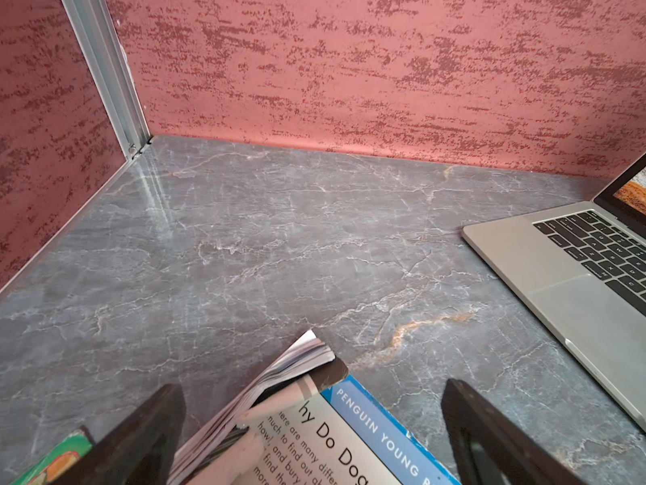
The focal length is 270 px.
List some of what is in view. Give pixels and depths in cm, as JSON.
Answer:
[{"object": "books", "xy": [348, 445], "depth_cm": 15.5}]

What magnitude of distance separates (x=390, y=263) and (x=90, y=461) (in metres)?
0.240

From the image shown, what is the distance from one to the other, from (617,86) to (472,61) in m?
0.205

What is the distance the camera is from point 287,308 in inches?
8.71

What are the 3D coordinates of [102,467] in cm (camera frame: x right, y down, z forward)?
(-5.0, 4.7, 5.9)

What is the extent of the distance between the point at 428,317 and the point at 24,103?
1.426 feet

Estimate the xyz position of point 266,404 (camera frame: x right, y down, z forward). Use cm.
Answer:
(-3.3, 8.7, 15.6)

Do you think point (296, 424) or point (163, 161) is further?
point (163, 161)

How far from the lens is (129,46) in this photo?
0.352 metres

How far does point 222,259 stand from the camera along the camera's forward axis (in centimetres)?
24.8

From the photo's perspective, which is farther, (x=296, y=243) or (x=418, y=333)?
(x=296, y=243)

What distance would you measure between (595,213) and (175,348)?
480 mm

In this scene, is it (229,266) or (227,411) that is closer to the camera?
(227,411)

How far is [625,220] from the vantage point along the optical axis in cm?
33.9

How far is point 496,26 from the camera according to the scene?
1.110ft

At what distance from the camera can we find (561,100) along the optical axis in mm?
394

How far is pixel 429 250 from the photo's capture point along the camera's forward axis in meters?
0.286

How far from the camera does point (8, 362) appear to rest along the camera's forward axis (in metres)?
0.171
